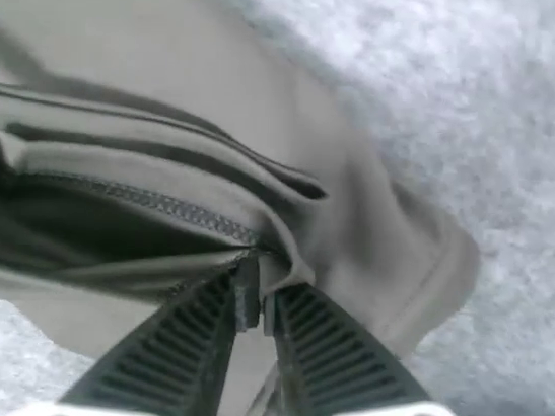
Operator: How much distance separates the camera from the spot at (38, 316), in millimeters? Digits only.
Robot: 164
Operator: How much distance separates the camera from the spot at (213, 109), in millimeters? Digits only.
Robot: 131
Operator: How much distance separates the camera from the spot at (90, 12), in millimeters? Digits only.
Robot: 123
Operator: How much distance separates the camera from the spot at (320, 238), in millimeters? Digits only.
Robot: 147
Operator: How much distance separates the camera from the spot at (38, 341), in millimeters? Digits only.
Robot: 181
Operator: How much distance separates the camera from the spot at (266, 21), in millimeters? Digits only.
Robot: 126
